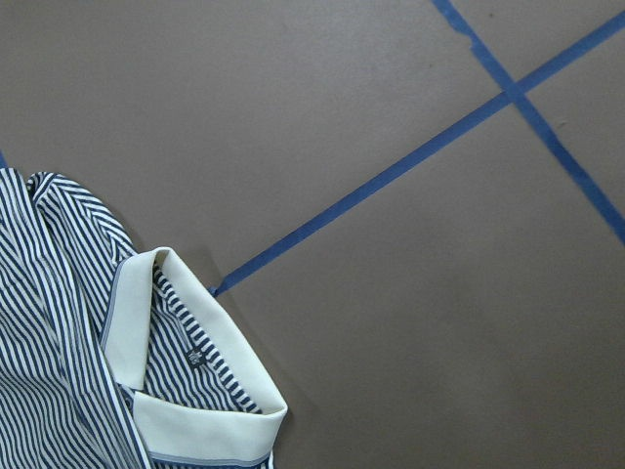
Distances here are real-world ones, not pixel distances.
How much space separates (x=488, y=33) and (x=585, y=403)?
258 millimetres

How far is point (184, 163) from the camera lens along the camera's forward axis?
37.7cm

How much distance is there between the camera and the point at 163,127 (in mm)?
386

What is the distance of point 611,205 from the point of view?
0.29 meters

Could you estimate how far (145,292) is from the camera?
0.36 meters

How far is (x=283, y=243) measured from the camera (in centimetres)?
34.6

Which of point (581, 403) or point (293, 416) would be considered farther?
point (293, 416)

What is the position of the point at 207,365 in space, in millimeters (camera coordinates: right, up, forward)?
(-81, -101, 345)

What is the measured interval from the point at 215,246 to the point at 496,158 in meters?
0.22

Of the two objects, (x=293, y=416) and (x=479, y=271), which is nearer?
(x=479, y=271)

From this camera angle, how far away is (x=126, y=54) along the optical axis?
0.41m

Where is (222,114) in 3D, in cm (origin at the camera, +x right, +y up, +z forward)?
(-7.6, 9.8, 37.3)

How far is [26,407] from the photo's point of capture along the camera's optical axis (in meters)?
0.39

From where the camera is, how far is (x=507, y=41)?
0.32 m

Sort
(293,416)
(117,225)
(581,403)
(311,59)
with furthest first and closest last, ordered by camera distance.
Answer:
(117,225), (311,59), (293,416), (581,403)

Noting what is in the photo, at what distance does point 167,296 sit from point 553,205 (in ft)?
0.95

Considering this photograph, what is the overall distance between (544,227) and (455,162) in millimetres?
73

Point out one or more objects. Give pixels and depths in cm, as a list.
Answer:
- collar (196, 392): 34.7 cm
